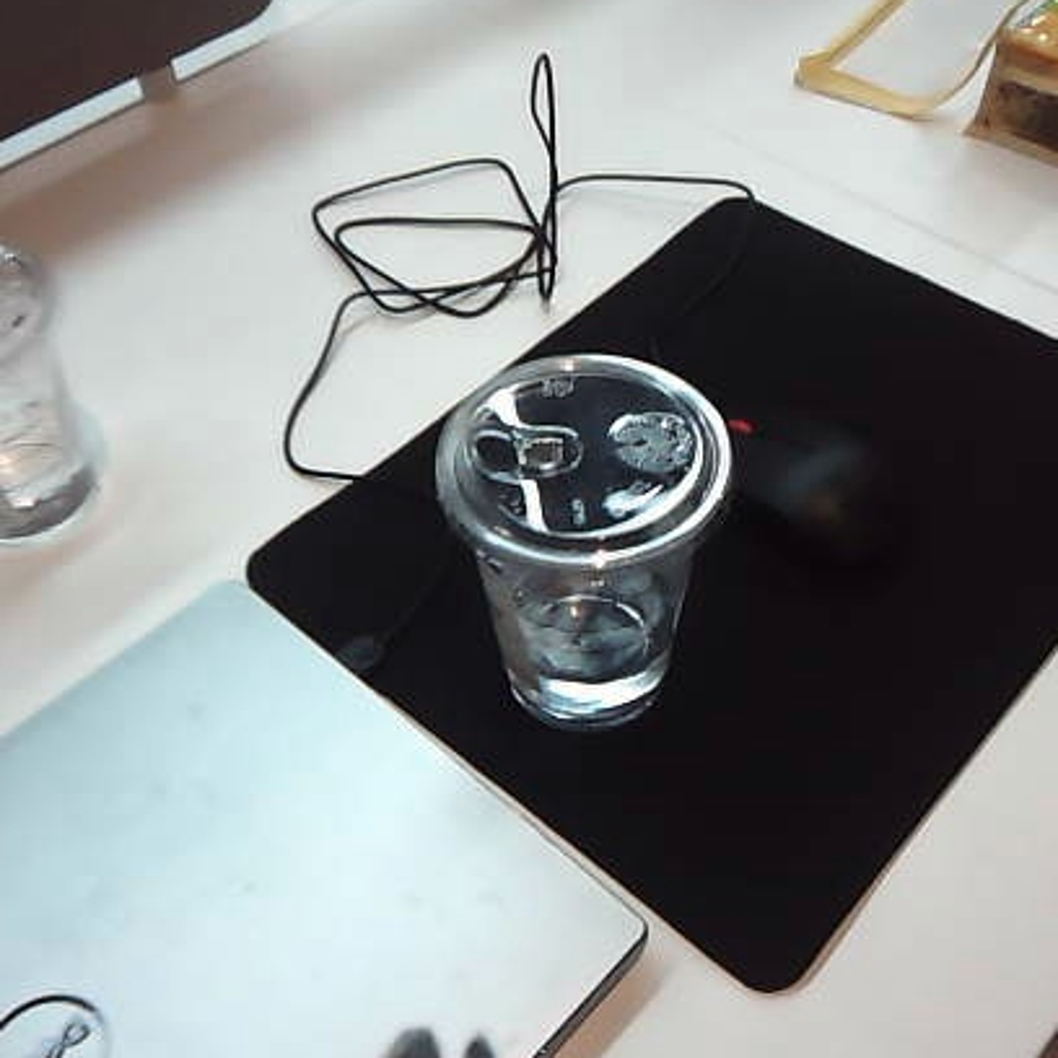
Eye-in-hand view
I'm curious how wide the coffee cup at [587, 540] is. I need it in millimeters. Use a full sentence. The breadth of the coffee cup at [587, 540] is about 87 mm.
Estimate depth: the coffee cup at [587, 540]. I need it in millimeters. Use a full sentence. The coffee cup at [587, 540] appears at a camera distance of 359 mm.
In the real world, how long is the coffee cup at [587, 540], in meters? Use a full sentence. Physically, the coffee cup at [587, 540] is about 0.131 m in length.
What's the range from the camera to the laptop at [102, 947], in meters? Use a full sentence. Seen from the camera, the laptop at [102, 947] lies at a depth of 0.392 m.
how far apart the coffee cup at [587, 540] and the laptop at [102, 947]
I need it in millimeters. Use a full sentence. The real-world distance between the coffee cup at [587, 540] and the laptop at [102, 947] is approximately 211 mm.
